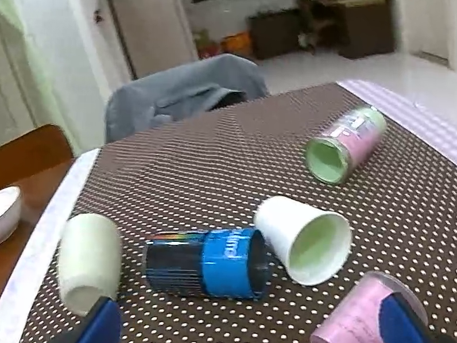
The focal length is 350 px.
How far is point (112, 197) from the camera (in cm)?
57.0
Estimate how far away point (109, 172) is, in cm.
67.0
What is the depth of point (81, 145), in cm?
232.3
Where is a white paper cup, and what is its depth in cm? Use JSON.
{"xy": [310, 240], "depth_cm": 32.9}
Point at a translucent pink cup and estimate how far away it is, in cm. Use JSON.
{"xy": [345, 341], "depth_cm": 21.5}
